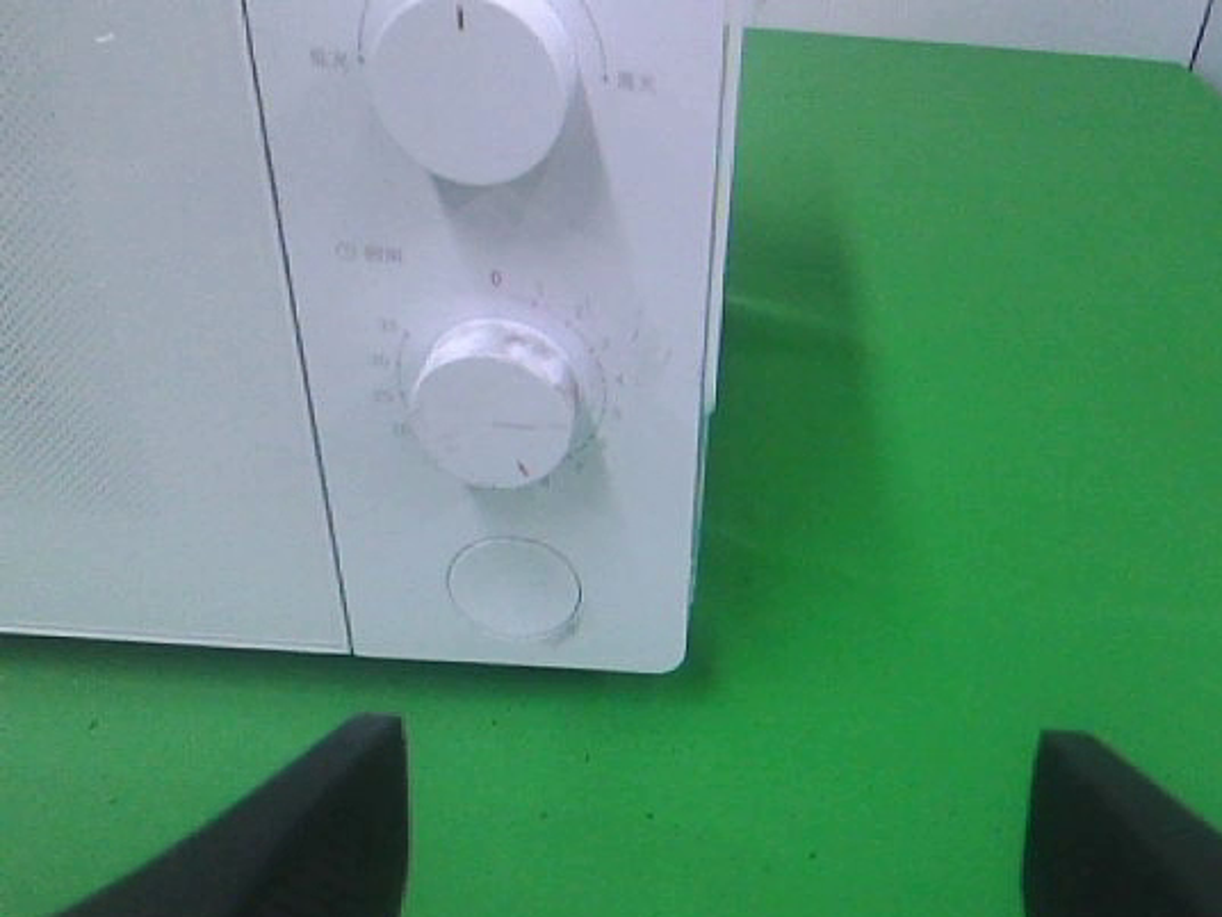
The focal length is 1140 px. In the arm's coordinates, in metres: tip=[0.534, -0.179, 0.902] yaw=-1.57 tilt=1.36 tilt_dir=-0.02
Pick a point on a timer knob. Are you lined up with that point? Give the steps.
Timer knob: pixel (473, 78)
Going straight down, the gripper lands: below the image
Error right in the image ≈ -0.049 m
Error up in the image ≈ 0.139 m
Image right, in the arm's axes = (cos(yaw), sin(yaw)) = (cos(-1.57), sin(-1.57)) = (0.001, -1.000)
Image up, in the arm's axes = (-sin(yaw), cos(yaw)) = (1.000, 0.001)
Move = error right · image right + error up · image up = -0.049 · (0.001, -1.000) + 0.139 · (1.000, 0.001) = (0.139, 0.049) m
Target = tip + move = (0.534, -0.179) + (0.139, 0.049) = (0.673, -0.130) m
Length of the move = √(0.139² + 0.049²) = 0.147 m
Lined up (within 0.02 m)? 0.147 ≥ 0.02, so no
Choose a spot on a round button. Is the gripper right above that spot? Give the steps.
Round button: pixel (514, 587)
Going straight down, the gripper lands: below the image
Error right in the image ≈ -0.046 m
Error up in the image ≈ 0.160 m
Image right, in the arm's axes = (cos(yaw), sin(yaw)) = (cos(-1.57), sin(-1.57)) = (0.001, -1.000)
Image up, in the arm's axes = (-sin(yaw), cos(yaw)) = (1.000, 0.001)
Move = error right · image right + error up · image up = -0.046 · (0.001, -1.000) + 0.160 · (1.000, 0.001) = (0.160, 0.046) m
Target = tip + move = (0.534, -0.179) + (0.160, 0.046) = (0.694, -0.133) m
Length of the move = √(0.160² + 0.046²) = 0.166 m
Lined up (within 0.02 m)? 0.166 ≥ 0.02, so no
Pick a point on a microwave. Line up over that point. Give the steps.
Microwave: pixel (361, 272)
Going straight down, the gripper lands: below the image
Error right in the image ≈ -0.078 m
Error up in the image ≈ 0.158 m
Image right, in the arm's axes = (cos(yaw), sin(yaw)) = (cos(-1.57), sin(-1.57)) = (0.001, -1.000)
Image up, in the arm's axes = (-sin(yaw), cos(yaw)) = (1.000, 0.001)
Move = error right · image right + error up · image up = -0.078 · (0.001, -1.000) + 0.158 · (1.000, 0.001) = (0.158, 0.078) m
Target = tip + move = (0.534, -0.179) + (0.158, 0.078) = (0.692, -0.101) m
Length of the move = √(0.158² + 0.078²) = 0.176 m
Lined up before the move (within 0.02 m)? 0.176 ≥ 0.02, so no
